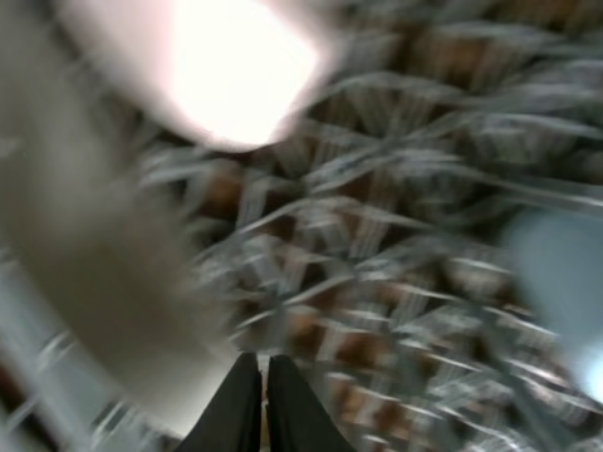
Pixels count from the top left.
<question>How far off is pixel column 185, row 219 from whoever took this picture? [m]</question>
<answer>Maybe 0.269m.</answer>
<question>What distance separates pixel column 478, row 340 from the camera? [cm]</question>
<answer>26.9cm or so.</answer>
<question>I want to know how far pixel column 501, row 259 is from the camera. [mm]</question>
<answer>About 255mm from the camera.</answer>
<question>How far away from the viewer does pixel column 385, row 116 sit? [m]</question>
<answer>About 0.247m.</answer>
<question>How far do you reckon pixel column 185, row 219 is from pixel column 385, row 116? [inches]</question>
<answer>Close to 5.6in.</answer>
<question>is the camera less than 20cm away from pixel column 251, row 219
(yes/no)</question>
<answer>no</answer>
